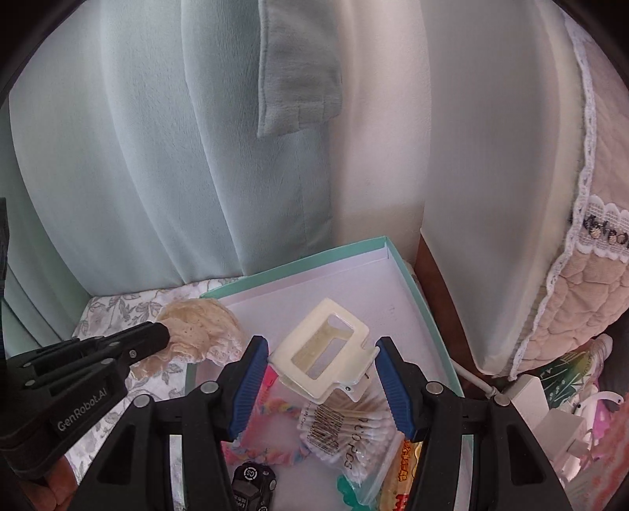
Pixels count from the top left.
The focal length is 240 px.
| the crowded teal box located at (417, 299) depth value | 19.6 centimetres |
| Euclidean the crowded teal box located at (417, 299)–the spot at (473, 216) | 8.5 centimetres |
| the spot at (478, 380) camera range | 16.1 centimetres |
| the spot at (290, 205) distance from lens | 25.7 centimetres |
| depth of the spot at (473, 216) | 15.9 centimetres |
